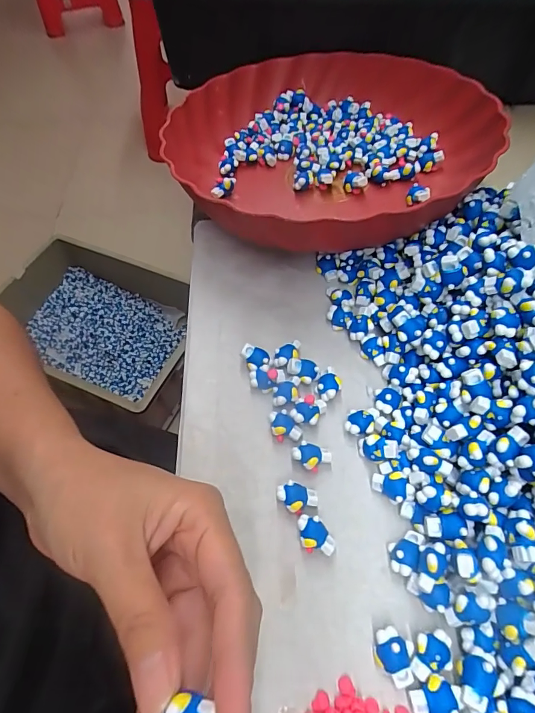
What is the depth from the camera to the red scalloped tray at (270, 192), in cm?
32.3
